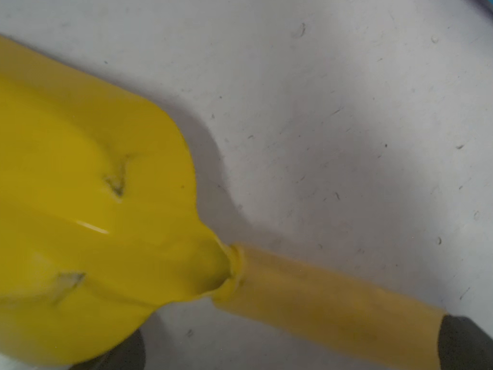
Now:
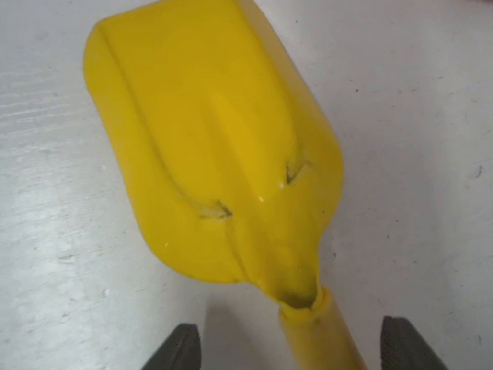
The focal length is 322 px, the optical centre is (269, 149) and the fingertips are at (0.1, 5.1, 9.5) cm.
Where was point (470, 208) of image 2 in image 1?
[301, 68]
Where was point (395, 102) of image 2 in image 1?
out of view
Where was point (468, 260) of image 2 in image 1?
[310, 122]
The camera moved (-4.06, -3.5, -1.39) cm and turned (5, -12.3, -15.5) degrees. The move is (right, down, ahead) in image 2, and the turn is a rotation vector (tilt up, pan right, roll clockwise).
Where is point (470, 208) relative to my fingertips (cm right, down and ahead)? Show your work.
Same point in image 1: (301, 68)
Lens distortion: small, but non-square pixels can throw off triangulation
Depth: about 14.0 cm
Right of the camera: about 8.7 cm
Down from the camera: about 2.3 cm
From the fingertips = (right, down, depth) - fingertips = (8.7, 2.3, 14.0) - (0.1, 5.1, 9.5) = (8.6, -2.8, 4.5) cm
Would the fingertips close on that exact spot? no
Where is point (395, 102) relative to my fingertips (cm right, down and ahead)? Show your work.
Same point in image 1: out of view, so can't triangulate
Depth: about 13.7 cm
Right of the camera = (x - centre x) * depth / focal length = (395 - 269) * 13.7 / 322 = 5.4 cm
Down from the camera = (y - centre y) * depth / focal length = (102 - 149) * 13.7 / 322 = -2.0 cm
From the fingertips = (right, down, depth) - fingertips = (5.4, -2.0, 13.7) - (0.1, 5.1, 9.5) = (5.3, -7.1, 4.2) cm
Would the fingertips close on that exact spot? no
